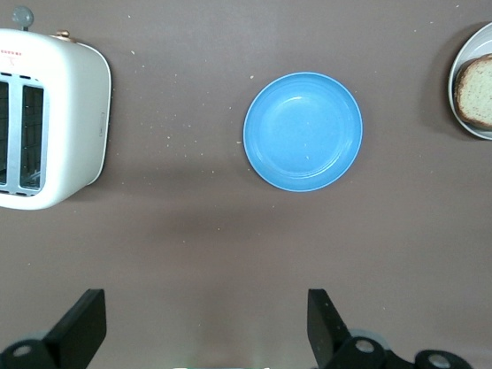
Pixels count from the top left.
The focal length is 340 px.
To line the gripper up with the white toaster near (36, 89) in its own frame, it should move 9.4 inches left and 5.4 inches up.
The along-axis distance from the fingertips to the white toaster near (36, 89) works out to 11.3 inches.
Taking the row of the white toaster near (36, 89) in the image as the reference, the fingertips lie below it.
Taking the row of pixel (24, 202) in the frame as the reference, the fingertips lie below it.
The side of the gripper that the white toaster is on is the left.
